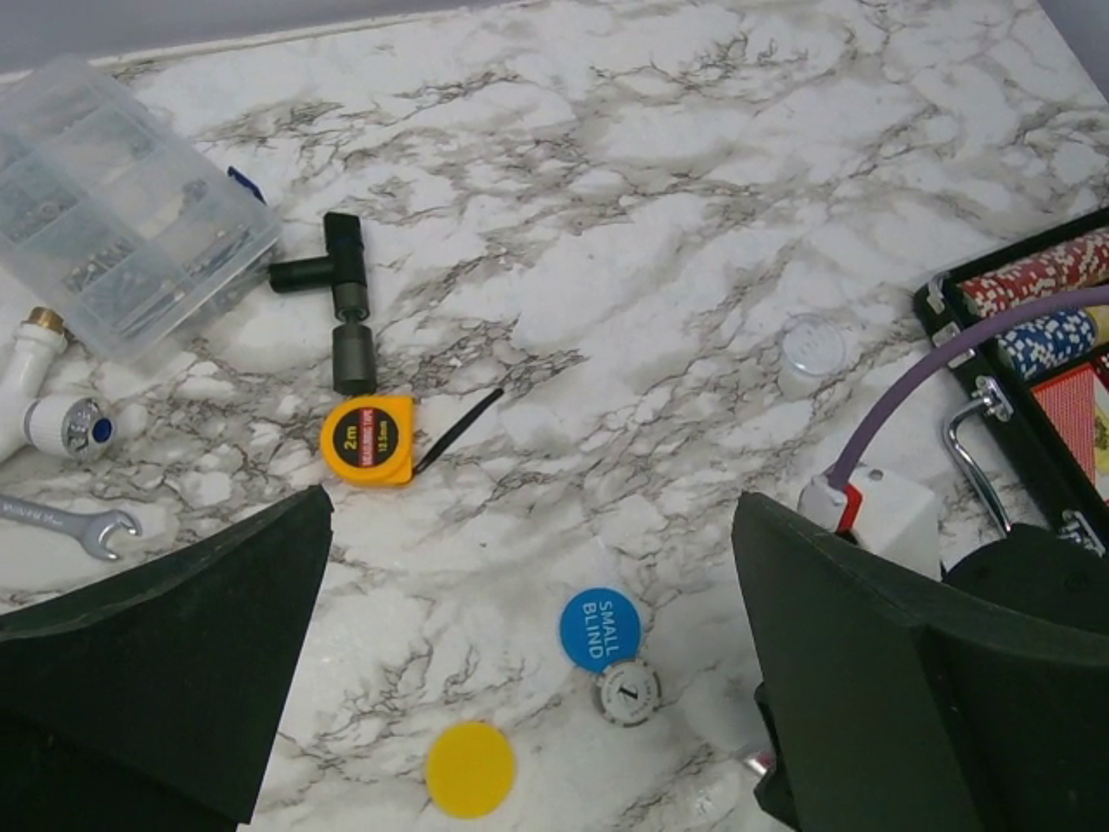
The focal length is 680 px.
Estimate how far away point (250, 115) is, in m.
0.509
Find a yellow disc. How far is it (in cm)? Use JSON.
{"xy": [472, 763], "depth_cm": 38.4}
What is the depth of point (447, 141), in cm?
52.1
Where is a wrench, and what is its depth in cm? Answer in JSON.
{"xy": [90, 529], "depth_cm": 40.1}
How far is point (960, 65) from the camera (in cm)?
61.2
